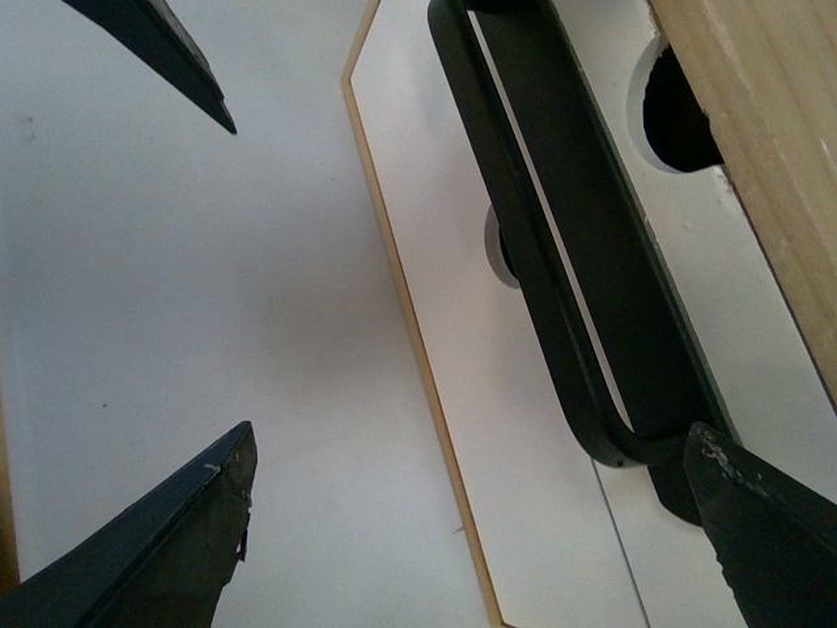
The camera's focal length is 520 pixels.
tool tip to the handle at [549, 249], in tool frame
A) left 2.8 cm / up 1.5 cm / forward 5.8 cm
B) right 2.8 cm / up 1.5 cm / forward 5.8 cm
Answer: B
